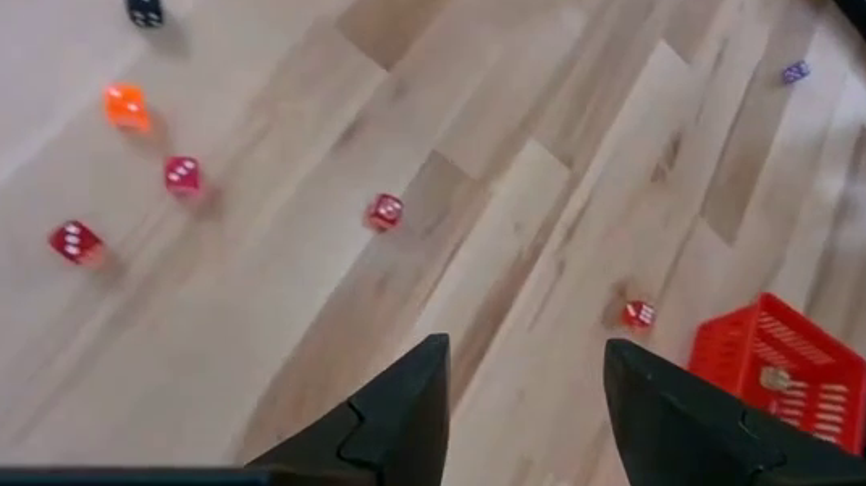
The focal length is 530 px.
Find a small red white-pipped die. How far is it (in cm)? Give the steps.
Pixel: (76, 241)
Edge pixels: (59, 226), (96, 262)
Apparent span = √((96 − 59)² + (262 − 226)²) = 52 px
Physical span ≈ 2.0 cm
Depth = focal length × physical span ÷ apparent span = 530 × 2.0 ÷ 52 = 20.4 cm
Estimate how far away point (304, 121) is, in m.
0.269
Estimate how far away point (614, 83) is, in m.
0.363
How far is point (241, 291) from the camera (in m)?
0.246
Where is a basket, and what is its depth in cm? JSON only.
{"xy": [769, 359], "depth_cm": 37.6}
